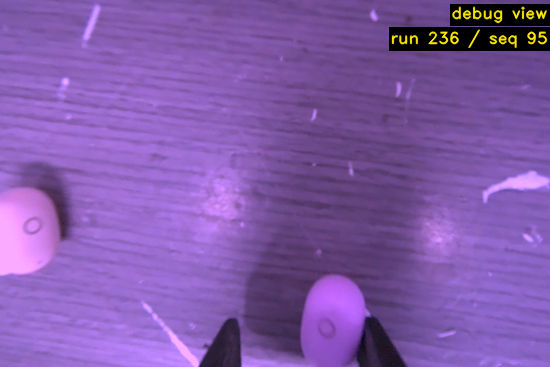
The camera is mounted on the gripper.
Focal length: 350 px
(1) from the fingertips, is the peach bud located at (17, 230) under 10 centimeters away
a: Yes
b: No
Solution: a
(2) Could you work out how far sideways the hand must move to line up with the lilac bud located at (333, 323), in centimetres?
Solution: 0.9 centimeters to the right
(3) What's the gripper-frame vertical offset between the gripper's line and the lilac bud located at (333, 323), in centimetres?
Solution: 0.9 centimeters up
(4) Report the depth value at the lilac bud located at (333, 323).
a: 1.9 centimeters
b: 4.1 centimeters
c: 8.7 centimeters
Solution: c
